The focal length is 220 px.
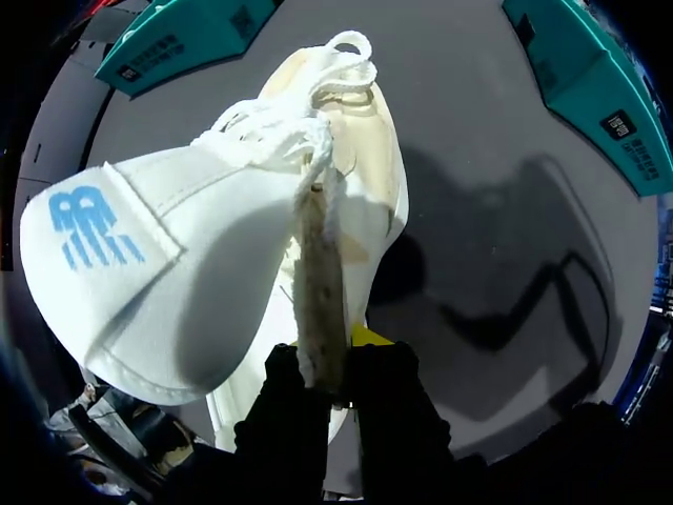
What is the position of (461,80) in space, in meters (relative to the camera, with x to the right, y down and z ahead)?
(0.127, -0.171, 0.164)

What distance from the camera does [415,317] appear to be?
0.17 meters

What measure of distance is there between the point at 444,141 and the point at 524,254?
0.425 ft

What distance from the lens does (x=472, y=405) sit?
16.0 cm

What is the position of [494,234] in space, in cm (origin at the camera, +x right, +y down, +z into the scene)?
(13.5, -0.7, 16.3)

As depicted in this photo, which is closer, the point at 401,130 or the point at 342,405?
the point at 342,405

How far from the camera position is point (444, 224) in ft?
0.56

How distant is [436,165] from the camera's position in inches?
6.72

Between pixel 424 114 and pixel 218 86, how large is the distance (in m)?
0.26

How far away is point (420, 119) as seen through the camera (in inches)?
6.78

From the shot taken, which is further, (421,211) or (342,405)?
(421,211)

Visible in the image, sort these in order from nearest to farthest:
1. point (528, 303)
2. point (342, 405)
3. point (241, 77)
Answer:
point (342, 405) → point (528, 303) → point (241, 77)

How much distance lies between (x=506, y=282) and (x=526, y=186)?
95mm

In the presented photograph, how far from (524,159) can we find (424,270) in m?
0.16

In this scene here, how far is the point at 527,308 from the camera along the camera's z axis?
0.509 ft

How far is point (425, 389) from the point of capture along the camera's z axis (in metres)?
0.17

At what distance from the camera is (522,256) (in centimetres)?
15.8

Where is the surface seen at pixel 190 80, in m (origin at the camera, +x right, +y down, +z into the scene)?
(-0.233, -0.250, 0.216)

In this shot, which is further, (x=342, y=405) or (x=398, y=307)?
(x=398, y=307)

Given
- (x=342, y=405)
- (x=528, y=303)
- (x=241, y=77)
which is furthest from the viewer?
(x=241, y=77)

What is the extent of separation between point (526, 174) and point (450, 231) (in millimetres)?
110

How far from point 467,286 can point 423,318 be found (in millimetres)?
47

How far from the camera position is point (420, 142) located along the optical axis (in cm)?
17.2
